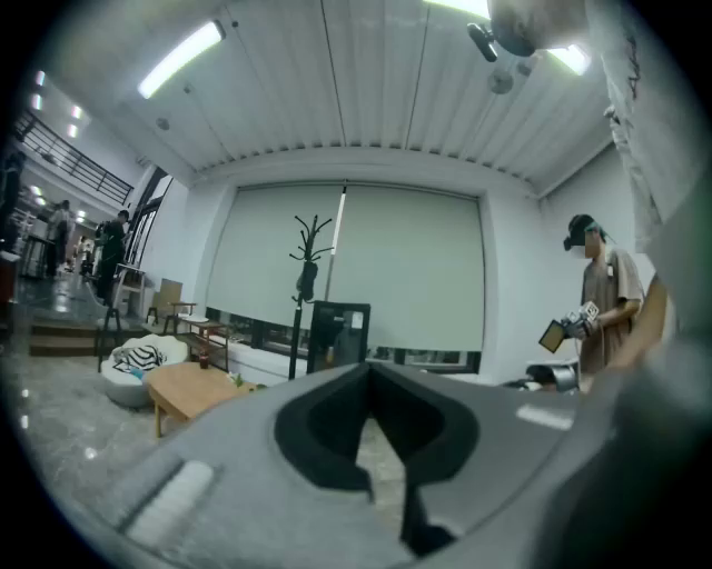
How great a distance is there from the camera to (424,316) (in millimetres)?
1603

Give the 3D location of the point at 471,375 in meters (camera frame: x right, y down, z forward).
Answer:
(1.196, 1.030, 1.491)

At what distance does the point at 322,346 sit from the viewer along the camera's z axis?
1060mm

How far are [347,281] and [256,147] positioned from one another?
2.20 metres

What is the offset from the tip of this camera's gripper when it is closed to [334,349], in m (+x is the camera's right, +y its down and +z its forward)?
(-0.185, 0.404, 0.947)

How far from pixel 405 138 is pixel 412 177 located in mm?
454

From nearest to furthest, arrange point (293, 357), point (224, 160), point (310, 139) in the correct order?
point (293, 357), point (310, 139), point (224, 160)

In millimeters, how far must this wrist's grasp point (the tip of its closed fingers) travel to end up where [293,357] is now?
1262

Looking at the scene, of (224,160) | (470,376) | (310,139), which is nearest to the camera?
(470,376)

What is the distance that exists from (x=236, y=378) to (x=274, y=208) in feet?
6.43

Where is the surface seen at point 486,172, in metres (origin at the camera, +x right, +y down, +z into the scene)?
(1.542, -1.330, 1.561)

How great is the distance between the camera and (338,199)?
6.237ft

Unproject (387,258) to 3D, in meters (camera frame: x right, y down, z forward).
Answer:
(0.279, -0.235, 1.729)

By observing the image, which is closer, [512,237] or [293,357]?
[293,357]

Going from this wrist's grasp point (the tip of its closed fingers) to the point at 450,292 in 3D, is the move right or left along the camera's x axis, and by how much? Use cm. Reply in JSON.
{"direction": "right", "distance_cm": 91.9}

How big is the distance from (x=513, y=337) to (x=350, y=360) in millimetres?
1641

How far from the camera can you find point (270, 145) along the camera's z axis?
1.67 meters

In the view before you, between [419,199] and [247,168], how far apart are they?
2.33 meters

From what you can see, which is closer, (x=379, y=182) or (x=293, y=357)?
(x=293, y=357)

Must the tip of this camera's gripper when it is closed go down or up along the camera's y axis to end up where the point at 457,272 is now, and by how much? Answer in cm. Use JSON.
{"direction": "up", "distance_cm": 13.9}

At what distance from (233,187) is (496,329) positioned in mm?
3837

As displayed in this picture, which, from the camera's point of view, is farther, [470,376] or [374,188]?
[374,188]

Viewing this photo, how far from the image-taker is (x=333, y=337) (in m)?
1.07

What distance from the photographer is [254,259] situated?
1830 millimetres

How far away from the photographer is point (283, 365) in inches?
57.01

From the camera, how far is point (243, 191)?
2065 millimetres

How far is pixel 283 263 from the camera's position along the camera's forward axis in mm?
1792
